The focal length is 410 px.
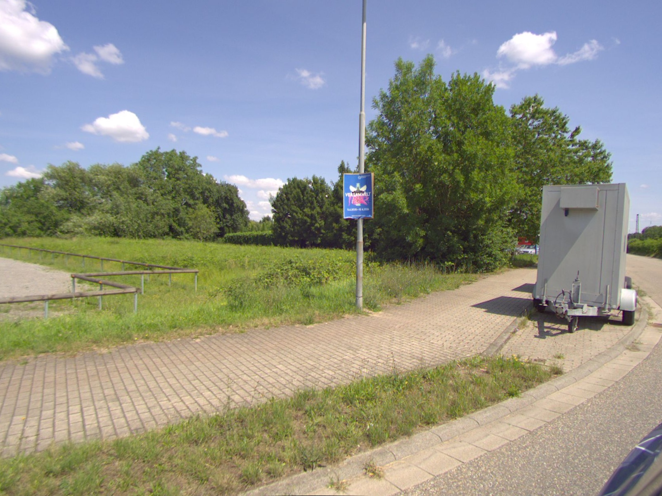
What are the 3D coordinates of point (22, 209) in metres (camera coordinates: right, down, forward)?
(-46.14, -5.49, 59.95)

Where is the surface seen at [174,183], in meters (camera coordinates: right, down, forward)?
(-29.79, -11.86, 77.24)

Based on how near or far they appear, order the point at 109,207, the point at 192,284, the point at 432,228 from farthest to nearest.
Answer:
the point at 109,207, the point at 192,284, the point at 432,228

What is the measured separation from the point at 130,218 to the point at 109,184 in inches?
292

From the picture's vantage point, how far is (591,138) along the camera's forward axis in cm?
2576

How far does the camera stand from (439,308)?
29.1ft

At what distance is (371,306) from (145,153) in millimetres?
81090

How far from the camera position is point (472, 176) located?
53.4ft

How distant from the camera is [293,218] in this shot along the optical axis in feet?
170

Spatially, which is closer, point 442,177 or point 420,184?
point 442,177

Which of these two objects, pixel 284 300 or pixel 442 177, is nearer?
pixel 284 300

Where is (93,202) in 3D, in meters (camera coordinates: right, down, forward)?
(-37.67, -6.91, 63.97)

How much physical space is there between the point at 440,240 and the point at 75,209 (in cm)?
6828

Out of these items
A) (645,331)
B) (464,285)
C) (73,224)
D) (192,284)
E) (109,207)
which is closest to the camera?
(645,331)

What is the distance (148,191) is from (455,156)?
6819 cm

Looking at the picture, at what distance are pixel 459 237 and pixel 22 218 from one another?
210ft

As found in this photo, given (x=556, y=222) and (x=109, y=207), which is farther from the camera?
(x=109, y=207)

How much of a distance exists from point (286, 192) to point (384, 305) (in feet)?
178

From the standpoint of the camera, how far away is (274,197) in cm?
6316

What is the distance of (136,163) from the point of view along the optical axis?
2995 inches

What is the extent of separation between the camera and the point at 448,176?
53.9 feet

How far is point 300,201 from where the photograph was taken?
51.9 meters

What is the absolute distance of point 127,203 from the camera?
236 feet
